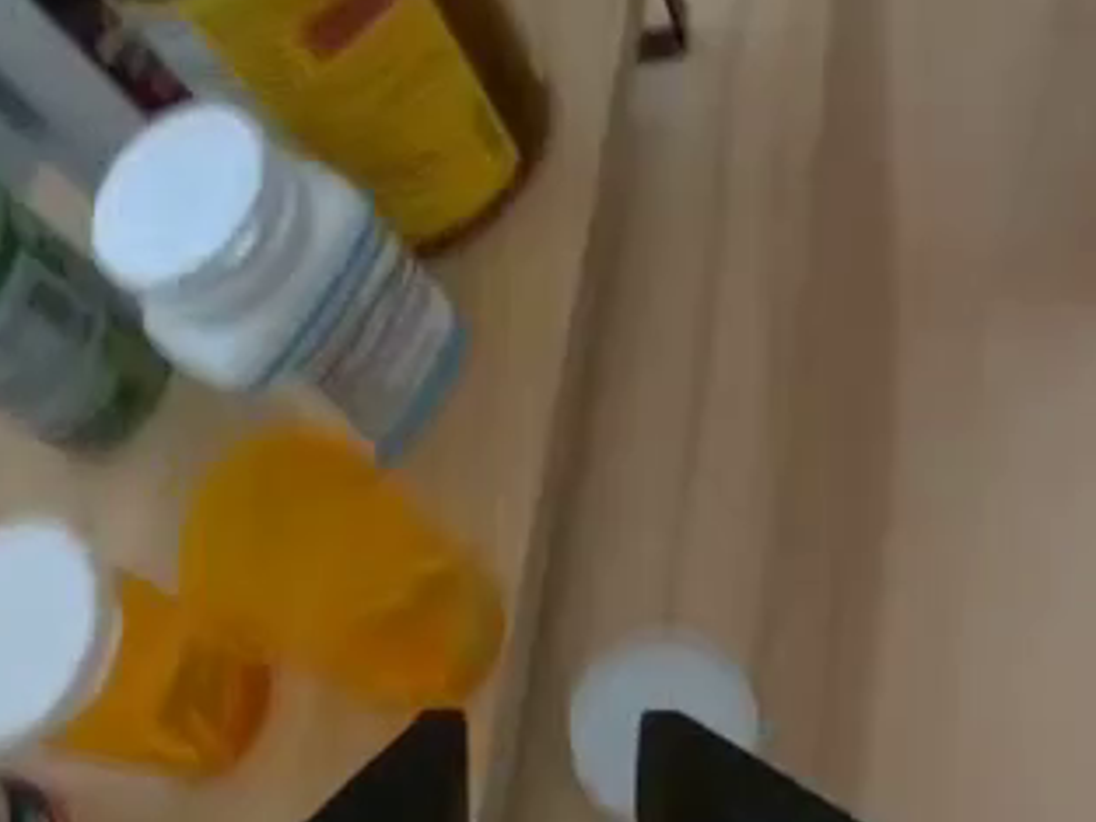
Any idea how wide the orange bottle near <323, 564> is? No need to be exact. 4 centimeters
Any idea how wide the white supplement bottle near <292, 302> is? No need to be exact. 5 centimeters
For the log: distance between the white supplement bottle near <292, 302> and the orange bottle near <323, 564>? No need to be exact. 6 centimeters
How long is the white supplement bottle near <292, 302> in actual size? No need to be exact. 9 centimeters
